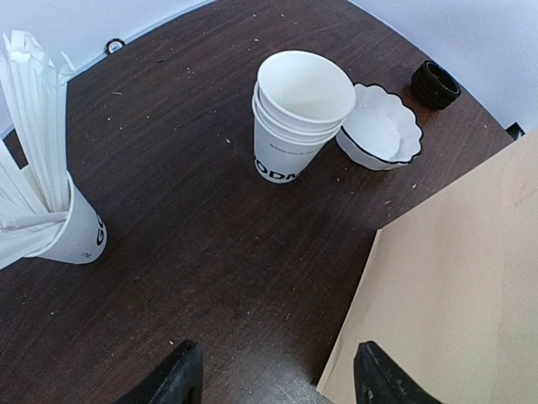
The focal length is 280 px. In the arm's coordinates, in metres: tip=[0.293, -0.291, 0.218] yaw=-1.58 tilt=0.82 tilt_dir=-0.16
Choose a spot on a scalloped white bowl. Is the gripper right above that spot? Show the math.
Scalloped white bowl: at (380, 136)
Spot straight below the gripper: (248, 332)
Error right in the picture ≈ 0.182 m
Error up in the picture ≈ 0.264 m
Picture right, in the arm's axes = (cos(yaw), sin(yaw)) = (cos(-1.58), sin(-1.58)) = (-0.009, -1.000)
Picture up, in the arm's axes = (-sin(yaw), cos(yaw)) = (1.000, -0.009)
Move = error right × picture right + error up × picture up = 0.182 × (-0.009, -1.000) + 0.264 × (1.000, -0.009) = (0.262, -0.184) m
Target = tip + move = (0.293, -0.291) + (0.262, -0.184) = (0.555, -0.475) m
Length of the move = √(0.262² + (-0.184)²) = 0.320 m
Lined up (within 0.02 m)? 0.320 ≥ 0.02, so no
